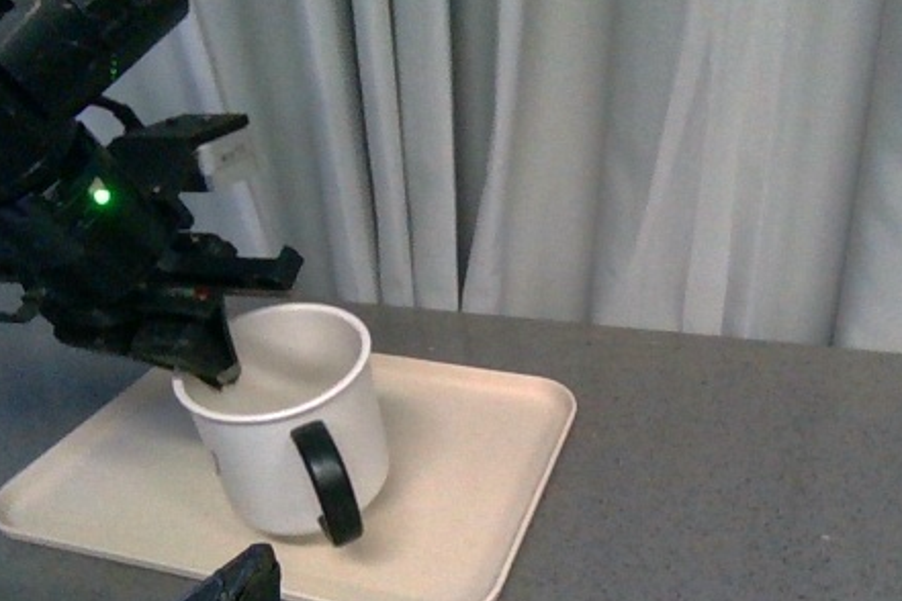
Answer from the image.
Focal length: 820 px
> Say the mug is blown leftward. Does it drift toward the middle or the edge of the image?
the edge
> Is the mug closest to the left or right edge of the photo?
left
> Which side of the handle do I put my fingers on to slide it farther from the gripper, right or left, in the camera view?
right
